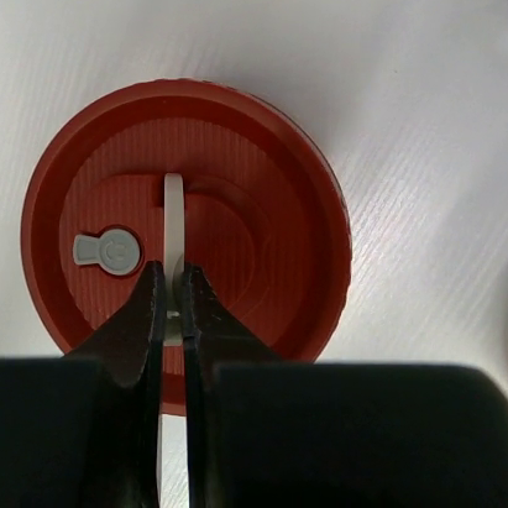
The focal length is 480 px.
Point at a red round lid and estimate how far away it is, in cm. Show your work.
Location: (266, 216)
Opposite edges: (24, 212), (348, 223)
Apparent size = √((348 - 24)² + (223 - 212)²) = 324 px
Real size ≈ 11.5 cm
Depth = focal length × real size / apparent size = 480 × 11.5 / 324 = 17.0 cm
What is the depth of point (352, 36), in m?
0.203
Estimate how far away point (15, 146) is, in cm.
25.1
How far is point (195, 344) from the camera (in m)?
0.087
